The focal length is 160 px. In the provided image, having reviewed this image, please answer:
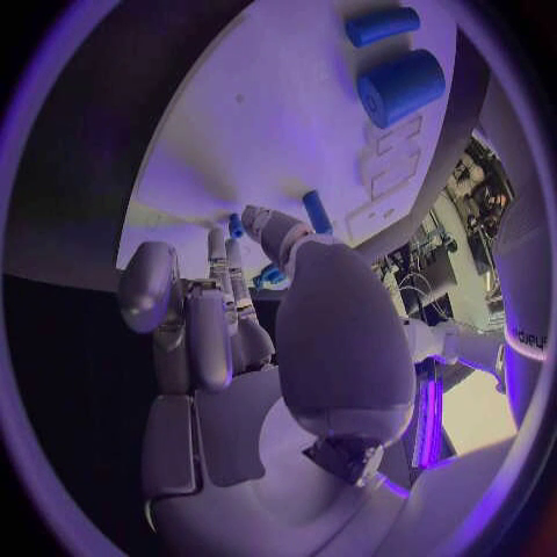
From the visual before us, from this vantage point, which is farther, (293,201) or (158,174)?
(293,201)

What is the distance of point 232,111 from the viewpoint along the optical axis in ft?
0.229

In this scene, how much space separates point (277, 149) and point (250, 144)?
0.071 ft

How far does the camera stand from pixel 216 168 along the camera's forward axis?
96 millimetres

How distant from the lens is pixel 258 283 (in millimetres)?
293

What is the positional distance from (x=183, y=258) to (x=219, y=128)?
12.9 centimetres

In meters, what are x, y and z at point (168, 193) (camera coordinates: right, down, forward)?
(-0.078, -0.050, 0.094)

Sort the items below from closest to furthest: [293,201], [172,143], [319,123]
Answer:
1. [172,143]
2. [319,123]
3. [293,201]

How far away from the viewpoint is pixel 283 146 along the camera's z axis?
10.0 centimetres

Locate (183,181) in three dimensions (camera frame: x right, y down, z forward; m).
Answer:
(-0.064, -0.054, 0.093)

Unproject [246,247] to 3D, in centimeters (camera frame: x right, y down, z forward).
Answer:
(-3.6, -3.0, 19.8)

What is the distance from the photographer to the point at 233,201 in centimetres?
12.7

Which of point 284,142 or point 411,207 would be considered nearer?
point 284,142

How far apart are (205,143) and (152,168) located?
0.122ft

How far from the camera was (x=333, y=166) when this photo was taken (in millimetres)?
129

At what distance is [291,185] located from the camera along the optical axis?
135mm

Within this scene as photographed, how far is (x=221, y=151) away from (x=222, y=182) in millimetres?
23

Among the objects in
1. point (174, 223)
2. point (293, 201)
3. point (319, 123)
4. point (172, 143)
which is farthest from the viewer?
point (293, 201)

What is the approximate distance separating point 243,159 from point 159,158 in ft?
0.186

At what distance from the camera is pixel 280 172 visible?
0.390 ft

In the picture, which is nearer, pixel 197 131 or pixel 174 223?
pixel 197 131

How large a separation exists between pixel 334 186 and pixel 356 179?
3.0 cm

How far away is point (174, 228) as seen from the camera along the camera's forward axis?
123 millimetres
